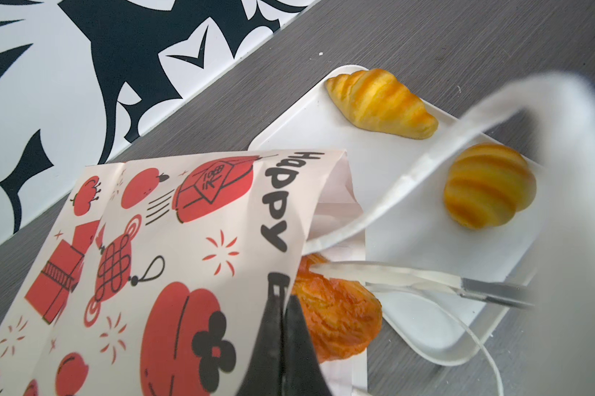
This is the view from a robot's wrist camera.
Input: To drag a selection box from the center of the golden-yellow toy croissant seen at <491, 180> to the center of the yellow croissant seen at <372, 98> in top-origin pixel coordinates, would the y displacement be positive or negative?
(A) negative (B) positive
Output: A
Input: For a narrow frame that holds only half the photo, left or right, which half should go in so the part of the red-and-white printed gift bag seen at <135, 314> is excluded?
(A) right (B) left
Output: A
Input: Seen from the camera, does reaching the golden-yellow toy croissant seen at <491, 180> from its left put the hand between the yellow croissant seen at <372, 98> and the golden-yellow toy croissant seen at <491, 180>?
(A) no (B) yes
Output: B
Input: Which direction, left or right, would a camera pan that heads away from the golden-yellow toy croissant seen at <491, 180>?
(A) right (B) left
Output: B
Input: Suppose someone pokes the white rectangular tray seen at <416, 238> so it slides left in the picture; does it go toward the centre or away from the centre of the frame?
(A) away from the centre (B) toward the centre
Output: B
